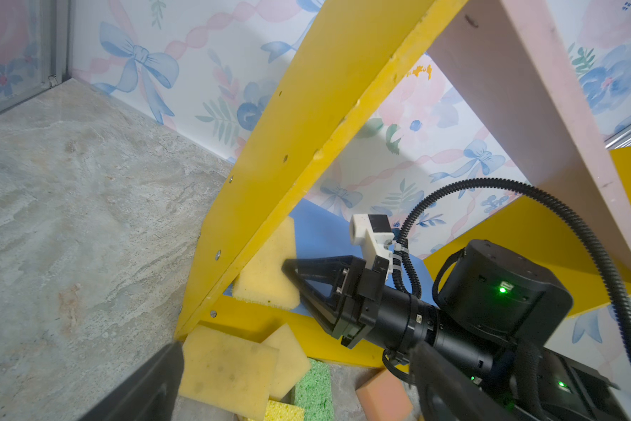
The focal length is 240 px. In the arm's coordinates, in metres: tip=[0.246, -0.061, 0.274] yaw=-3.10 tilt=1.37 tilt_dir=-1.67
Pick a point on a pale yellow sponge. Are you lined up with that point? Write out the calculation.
Pale yellow sponge: at (229, 366)
Spot straight below the gripper: below the picture
Error right in the picture ≈ 0.058 m
Error up in the picture ≈ 0.073 m
Picture right, in the arm's axes = (cos(yaw), sin(yaw)) = (cos(-3.10), sin(-3.10)) = (-0.999, -0.042)
Picture up, in the arm's axes = (-sin(yaw), cos(yaw)) = (0.042, -0.999)
Move = error right × picture right + error up × picture up = 0.058 × (-0.999, -0.042) + 0.073 × (0.042, -0.999) = (-0.055, -0.075) m
Goal = tip + move = (0.246, -0.061) + (-0.055, -0.075) = (0.191, -0.136) m
Length of the move = √((-0.055)² + (-0.075)²) = 0.093 m
Lined up (within 0.02 m)? 0.093 ≥ 0.02, so no
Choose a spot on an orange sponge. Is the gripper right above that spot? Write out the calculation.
Orange sponge: at (384, 398)
Spot straight below the gripper: below the picture
Error right in the picture ≈ 0.351 m
Error up in the picture ≈ 0.084 m
Picture right, in the arm's axes = (cos(yaw), sin(yaw)) = (cos(-3.10), sin(-3.10)) = (-0.999, -0.042)
Picture up, in the arm's axes = (-sin(yaw), cos(yaw)) = (0.042, -0.999)
Move = error right × picture right + error up × picture up = 0.351 × (-0.999, -0.042) + 0.084 × (0.042, -0.999) = (-0.347, -0.099) m
Goal = tip + move = (0.246, -0.061) + (-0.347, -0.099) = (-0.101, -0.160) m
Length of the move = √((-0.347)² + (-0.099)²) = 0.361 m
Lined up (within 0.02 m)? 0.361 ≥ 0.02, so no
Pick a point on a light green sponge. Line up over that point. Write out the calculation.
Light green sponge: at (313, 395)
Spot straight below the gripper: below the picture
Error right in the picture ≈ 0.204 m
Error up in the picture ≈ 0.071 m
Picture right, in the arm's axes = (cos(yaw), sin(yaw)) = (cos(-3.10), sin(-3.10)) = (-0.999, -0.042)
Picture up, in the arm's axes = (-sin(yaw), cos(yaw)) = (0.042, -0.999)
Move = error right × picture right + error up × picture up = 0.204 × (-0.999, -0.042) + 0.071 × (0.042, -0.999) = (-0.201, -0.079) m
Goal = tip + move = (0.246, -0.061) + (-0.201, -0.079) = (0.045, -0.140) m
Length of the move = √((-0.201)² + (-0.079)²) = 0.216 m
Lined up before moving (within 0.02 m)? 0.216 ≥ 0.02, so no
